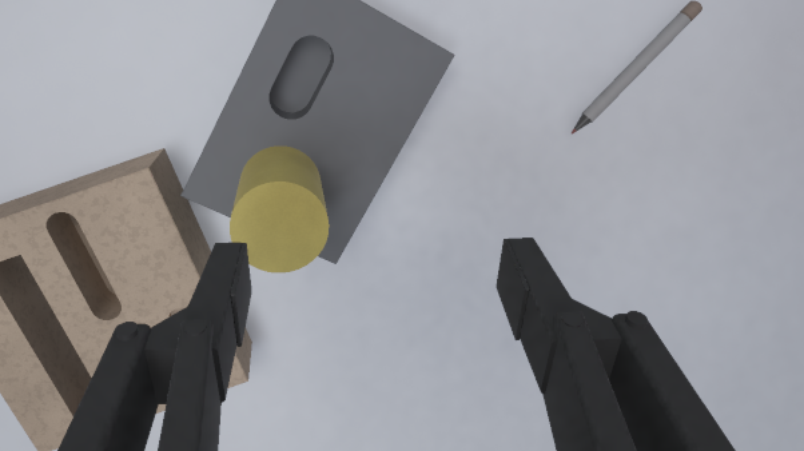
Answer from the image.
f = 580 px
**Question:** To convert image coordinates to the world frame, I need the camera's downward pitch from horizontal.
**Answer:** 65°

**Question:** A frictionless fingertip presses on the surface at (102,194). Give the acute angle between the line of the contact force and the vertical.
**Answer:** 1°

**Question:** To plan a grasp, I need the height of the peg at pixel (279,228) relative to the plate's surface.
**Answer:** 5.4 centimeters

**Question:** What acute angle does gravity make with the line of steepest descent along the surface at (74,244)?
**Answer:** 0°

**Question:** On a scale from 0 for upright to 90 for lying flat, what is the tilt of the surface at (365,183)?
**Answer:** 90°

